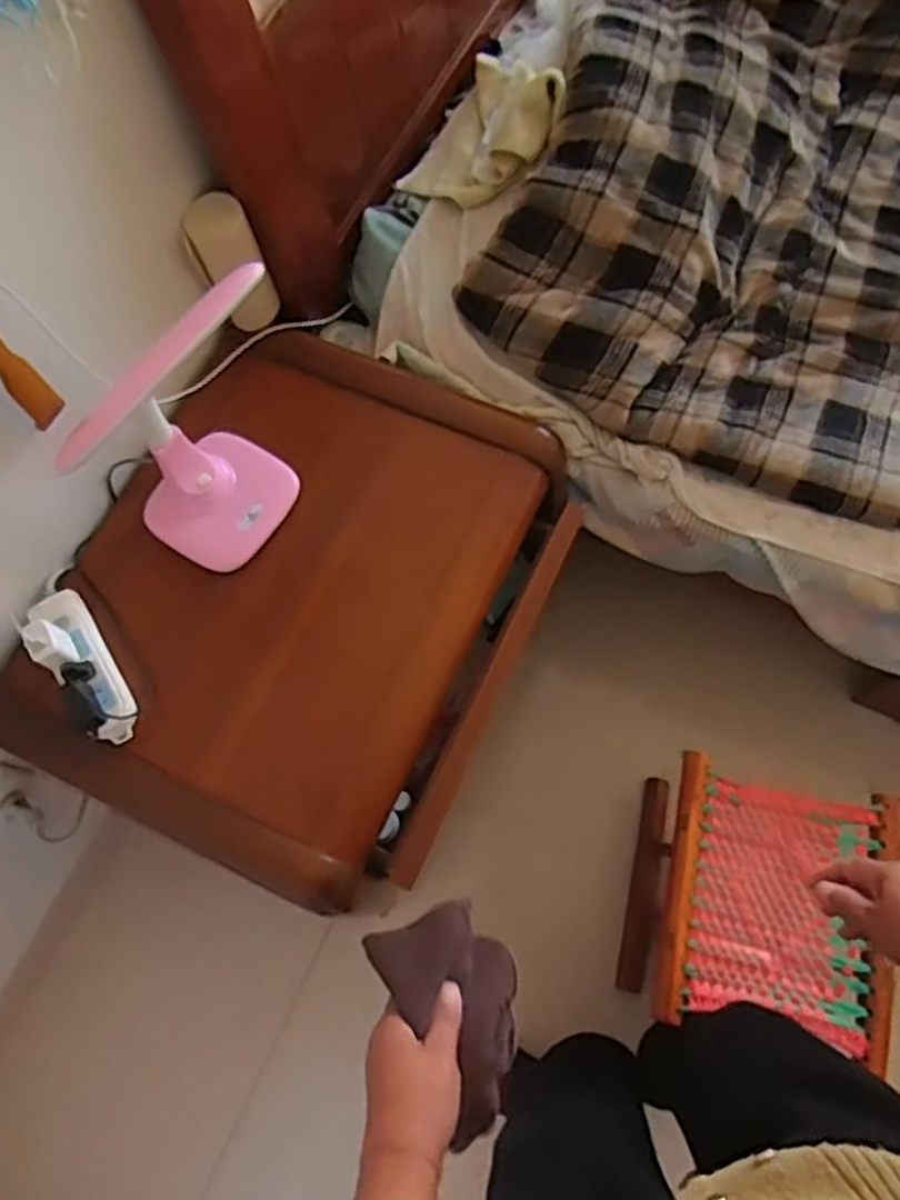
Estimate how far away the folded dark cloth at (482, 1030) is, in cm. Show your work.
Endpoints: (372, 932), (466, 1149)
Actual span ≈ 16.4 cm
Span in pixels = √((466 - 372)² + (1149 - 932)²) = 236 px
Focal length ≈ 810 px
Distance from the camera = focal length × actual span / span in pixels = 810 × 16.4 / 236 = 56.3 cm
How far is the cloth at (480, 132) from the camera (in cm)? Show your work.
Endpoints: (550, 68), (461, 209)
Actual span ≈ 20.8 cm
Span in pixels = √((550 - 461)² + (209 - 68)²) = 167 px
Distance from the camera = focal length × actual span / span in pixels = 810 × 20.8 / 167 = 100.9 cm
